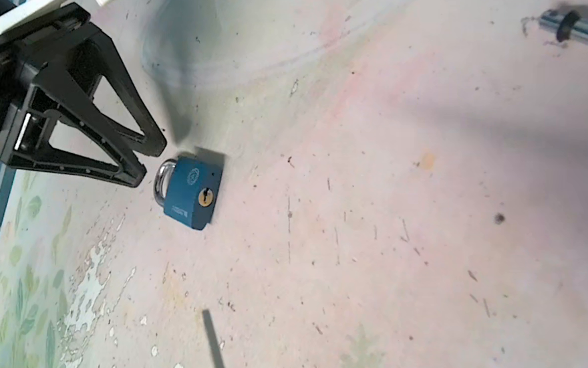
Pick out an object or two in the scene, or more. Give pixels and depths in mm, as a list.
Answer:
- key (214, 348): 251 mm
- padlock (192, 194): 261 mm

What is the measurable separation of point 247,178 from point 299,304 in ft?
0.238

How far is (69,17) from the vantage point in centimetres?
23.3

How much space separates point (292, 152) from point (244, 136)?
0.041 m

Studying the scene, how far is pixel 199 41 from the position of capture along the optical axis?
1.016 ft

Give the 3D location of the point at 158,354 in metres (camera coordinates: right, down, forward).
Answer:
(-0.088, 0.103, 0.286)

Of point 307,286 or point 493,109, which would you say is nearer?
point 493,109

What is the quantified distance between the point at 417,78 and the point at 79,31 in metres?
0.178

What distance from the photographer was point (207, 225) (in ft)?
0.889

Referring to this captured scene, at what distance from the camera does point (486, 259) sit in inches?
6.45

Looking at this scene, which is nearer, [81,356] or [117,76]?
[117,76]

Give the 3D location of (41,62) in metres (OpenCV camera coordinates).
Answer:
(-0.125, -0.056, 0.207)

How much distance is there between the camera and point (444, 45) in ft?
0.607

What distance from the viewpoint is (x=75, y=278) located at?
39.5 cm

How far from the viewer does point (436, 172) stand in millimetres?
180

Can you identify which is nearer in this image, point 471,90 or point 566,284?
point 566,284

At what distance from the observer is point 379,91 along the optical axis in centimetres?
20.2

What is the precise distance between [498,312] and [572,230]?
0.033 meters
